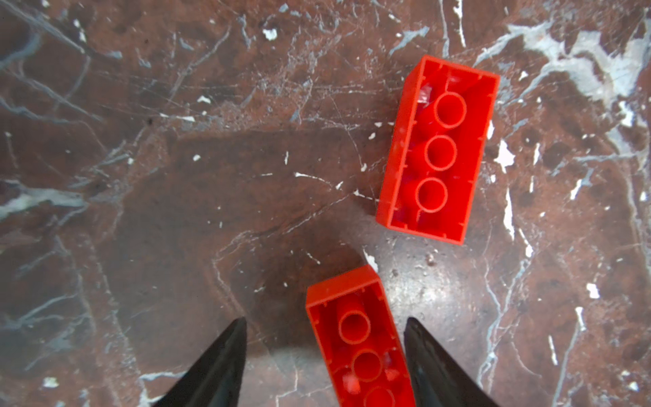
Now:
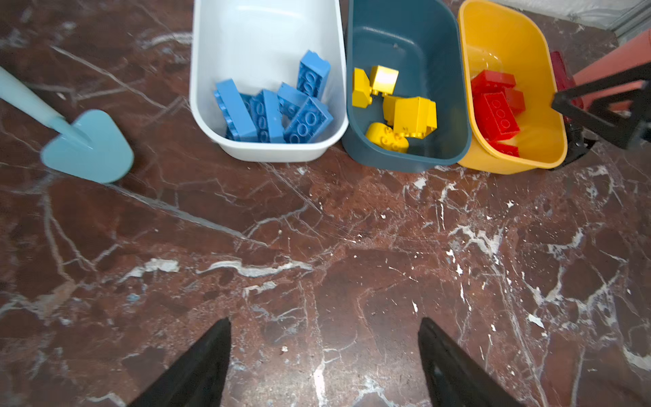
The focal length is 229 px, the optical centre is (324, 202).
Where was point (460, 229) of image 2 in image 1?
[515, 38]
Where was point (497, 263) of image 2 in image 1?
[630, 121]
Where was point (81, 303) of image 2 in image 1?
out of view
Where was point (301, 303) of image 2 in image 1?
[72, 285]
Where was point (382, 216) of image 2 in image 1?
[269, 33]
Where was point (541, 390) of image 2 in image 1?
out of view
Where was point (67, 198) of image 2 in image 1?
out of view
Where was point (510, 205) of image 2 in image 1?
out of view
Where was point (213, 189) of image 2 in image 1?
out of view
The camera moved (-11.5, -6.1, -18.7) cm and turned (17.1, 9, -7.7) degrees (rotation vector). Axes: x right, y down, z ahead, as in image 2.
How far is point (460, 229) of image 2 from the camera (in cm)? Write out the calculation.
Same point in image 1: (515, 38)
Lens distortion: small, but non-square pixels can throw off triangulation
Depth by eye ≈ 32.7 cm
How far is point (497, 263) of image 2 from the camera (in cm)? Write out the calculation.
Same point in image 1: (630, 121)
Lens distortion: small
Without the rotation = (630, 121) rotated by (-17.1, -9, 7.7) degrees = (542, 231)
Disparity in x = 542 - 497 = 45 px
Pixels from centre = 542 - 324 = 218 px
Depth = (focal length × move right - pixels from centre × move ahead) / disparity = (229 × (-11.5) - 218 × (-18.7)) / 45 = (-2633.5 - (-4076.6)) / 45 = 1443.1 / 45 = 32.1 cm
